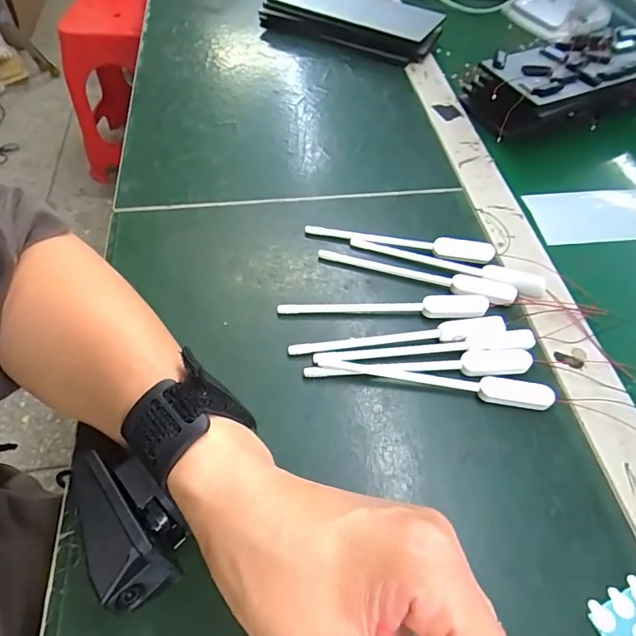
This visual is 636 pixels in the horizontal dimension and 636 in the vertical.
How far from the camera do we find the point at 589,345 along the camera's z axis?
31.7 centimetres

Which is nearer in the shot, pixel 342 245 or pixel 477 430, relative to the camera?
pixel 477 430

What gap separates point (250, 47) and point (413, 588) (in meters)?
0.581

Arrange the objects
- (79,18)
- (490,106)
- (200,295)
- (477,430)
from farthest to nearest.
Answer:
(79,18)
(490,106)
(200,295)
(477,430)

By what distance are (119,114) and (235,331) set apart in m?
1.537

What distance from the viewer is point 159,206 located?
38.3 centimetres

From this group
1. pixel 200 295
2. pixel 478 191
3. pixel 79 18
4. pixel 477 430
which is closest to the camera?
pixel 477 430

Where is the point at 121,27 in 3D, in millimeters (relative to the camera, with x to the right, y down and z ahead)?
(-526, -775, 1242)

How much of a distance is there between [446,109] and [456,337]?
0.291 metres

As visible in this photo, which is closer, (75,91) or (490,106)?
(490,106)

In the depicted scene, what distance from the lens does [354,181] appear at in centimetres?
40.9

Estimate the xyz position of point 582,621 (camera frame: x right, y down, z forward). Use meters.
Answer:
(0.129, 0.148, 0.226)

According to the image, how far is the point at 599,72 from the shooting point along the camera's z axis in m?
0.439

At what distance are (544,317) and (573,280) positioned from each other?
0.053 metres

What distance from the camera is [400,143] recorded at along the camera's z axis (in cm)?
44.6

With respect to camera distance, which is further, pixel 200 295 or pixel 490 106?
pixel 490 106

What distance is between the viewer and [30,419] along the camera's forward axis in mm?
1009

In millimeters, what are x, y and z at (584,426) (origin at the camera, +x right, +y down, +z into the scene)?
(164, 67, 286)

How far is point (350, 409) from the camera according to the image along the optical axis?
285 mm

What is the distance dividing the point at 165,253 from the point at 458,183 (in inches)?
10.07

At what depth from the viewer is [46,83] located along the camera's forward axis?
1.758 metres

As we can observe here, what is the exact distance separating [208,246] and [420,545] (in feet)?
0.925

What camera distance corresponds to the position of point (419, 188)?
41.0cm
